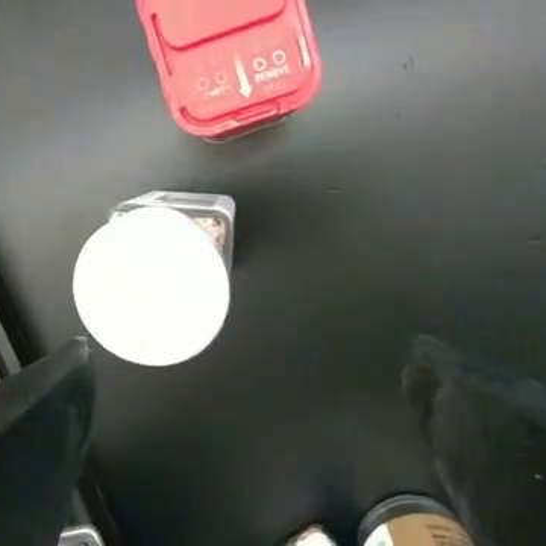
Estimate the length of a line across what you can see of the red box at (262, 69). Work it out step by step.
Physical size ≈ 5.3 cm
Edge pixels: (156, 69), (320, 69)
Size in the image = 320 - 156 = 164 px
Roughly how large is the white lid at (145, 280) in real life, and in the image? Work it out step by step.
Physical size ≈ 4.5 cm
Edge pixels: (97, 232), (208, 343)
Size in the image = sqrt((208 - 97)^2 + (343 - 232)^2) = 157 px
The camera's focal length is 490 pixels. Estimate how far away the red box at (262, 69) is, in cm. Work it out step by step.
Distance = focal length * physical size / size in the image = 490 * 5.3 / 164 = 15.8 cm
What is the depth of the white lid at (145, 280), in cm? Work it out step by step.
Distance = focal length * physical size / size in the image = 490 * 4.5 / 157 = 14.0 cm
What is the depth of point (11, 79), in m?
0.25
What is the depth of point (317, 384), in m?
0.27
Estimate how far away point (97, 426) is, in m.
0.28
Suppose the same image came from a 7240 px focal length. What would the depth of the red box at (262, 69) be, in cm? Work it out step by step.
Distance = focal length * physical size / size in the image = 7240 * 5.3 / 164 = 234.0 cm
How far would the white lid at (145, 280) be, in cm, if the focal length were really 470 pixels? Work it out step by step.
Distance = focal length * physical size / size in the image = 470 * 4.5 / 157 = 13.5 cm
